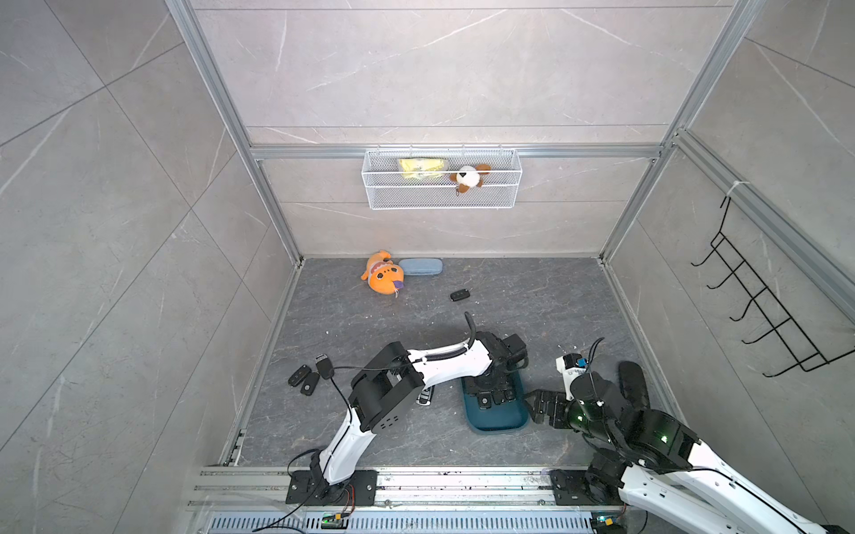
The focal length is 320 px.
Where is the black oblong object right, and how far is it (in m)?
(632, 381), 0.880 m
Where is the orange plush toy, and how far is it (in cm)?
(384, 277), 106.4 cm
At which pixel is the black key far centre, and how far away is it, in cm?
(462, 294), 110.5 cm
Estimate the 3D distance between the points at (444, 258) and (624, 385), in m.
0.70
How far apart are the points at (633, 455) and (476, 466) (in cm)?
39.5
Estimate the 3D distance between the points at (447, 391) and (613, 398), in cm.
47.0
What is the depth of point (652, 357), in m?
1.02
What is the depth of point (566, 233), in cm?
119.6
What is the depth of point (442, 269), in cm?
117.5
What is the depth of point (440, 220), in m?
1.16
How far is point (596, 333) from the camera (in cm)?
101.9
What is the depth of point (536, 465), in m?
0.79
